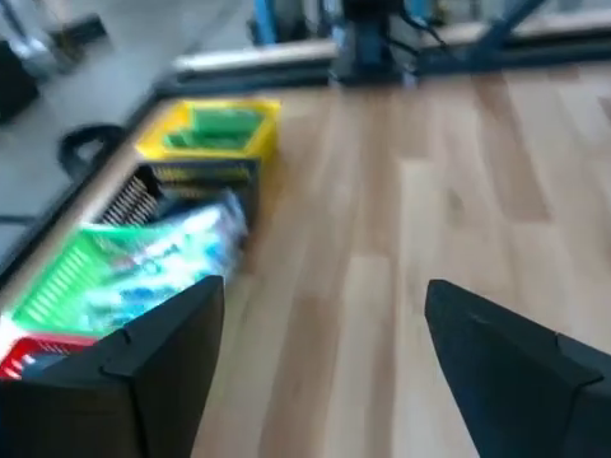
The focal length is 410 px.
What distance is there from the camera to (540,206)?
39.8 centimetres

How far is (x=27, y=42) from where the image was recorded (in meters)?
3.928

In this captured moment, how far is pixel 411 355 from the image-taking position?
310mm

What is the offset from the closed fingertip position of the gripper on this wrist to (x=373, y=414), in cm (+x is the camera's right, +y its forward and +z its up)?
(4.1, 17.3, -10.7)

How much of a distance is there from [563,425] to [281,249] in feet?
1.160

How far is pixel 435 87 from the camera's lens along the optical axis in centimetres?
60.1

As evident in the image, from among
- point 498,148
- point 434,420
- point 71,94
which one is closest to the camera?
point 434,420

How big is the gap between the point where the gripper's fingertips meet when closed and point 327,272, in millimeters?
272

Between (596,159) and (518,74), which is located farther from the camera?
(518,74)

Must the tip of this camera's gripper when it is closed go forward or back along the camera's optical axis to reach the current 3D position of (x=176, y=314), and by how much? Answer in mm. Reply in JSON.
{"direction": "back", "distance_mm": 29}

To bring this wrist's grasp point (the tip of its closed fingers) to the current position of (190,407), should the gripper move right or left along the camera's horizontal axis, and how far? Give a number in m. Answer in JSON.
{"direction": "left", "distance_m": 0.029}

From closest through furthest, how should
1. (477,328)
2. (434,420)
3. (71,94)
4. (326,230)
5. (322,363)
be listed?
(477,328) < (434,420) < (322,363) < (326,230) < (71,94)

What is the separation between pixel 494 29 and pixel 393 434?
540mm

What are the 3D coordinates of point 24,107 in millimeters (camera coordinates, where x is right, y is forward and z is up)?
(-2333, 3318, 1010)

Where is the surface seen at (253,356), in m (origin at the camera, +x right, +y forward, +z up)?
(-0.042, 0.329, -0.103)

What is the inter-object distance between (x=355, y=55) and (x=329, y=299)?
42.5 cm

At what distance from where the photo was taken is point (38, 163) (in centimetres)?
257.8

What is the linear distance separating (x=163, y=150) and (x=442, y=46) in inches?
17.75

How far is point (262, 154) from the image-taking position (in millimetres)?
487

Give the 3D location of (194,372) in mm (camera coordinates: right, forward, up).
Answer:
(-22, 81, -29)

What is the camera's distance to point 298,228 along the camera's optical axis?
1.411 feet

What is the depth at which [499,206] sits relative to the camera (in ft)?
1.333

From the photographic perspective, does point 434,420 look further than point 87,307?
No

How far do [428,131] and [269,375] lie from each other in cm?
35.8

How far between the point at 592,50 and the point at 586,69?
0.082 feet

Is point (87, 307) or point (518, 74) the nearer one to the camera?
point (87, 307)

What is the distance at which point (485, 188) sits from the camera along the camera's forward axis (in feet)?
1.403
